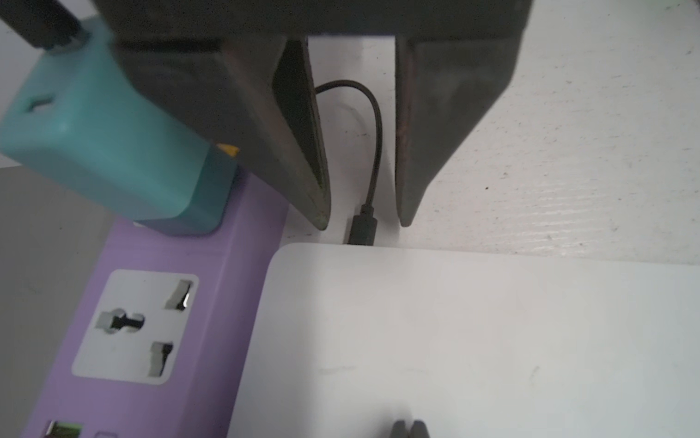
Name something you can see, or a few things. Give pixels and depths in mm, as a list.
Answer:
- teal adapter (104, 141): 82 mm
- white laptop (526, 363): 92 mm
- purple power strip (155, 339): 101 mm

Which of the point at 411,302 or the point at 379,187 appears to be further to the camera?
the point at 379,187

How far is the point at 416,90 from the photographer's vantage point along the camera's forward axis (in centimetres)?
5.9

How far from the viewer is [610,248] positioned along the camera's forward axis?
110 mm

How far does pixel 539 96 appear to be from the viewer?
0.145 metres

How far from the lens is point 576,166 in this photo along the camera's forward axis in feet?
0.416

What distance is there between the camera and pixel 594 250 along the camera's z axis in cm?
11.1

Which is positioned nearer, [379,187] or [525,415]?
[525,415]

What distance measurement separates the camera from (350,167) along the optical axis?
0.149 meters

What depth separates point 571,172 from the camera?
4.97 inches

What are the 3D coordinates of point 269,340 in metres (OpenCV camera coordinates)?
(-0.028, 0.041, 0.112)

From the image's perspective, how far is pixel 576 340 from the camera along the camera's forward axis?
0.301ft

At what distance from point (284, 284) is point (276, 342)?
1.9 cm

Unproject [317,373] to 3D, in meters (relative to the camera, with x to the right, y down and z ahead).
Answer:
(-0.010, 0.049, 0.104)

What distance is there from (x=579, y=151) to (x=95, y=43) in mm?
168

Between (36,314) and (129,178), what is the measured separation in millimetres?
107

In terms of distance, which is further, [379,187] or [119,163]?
[379,187]

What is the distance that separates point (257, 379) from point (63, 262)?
0.358 ft
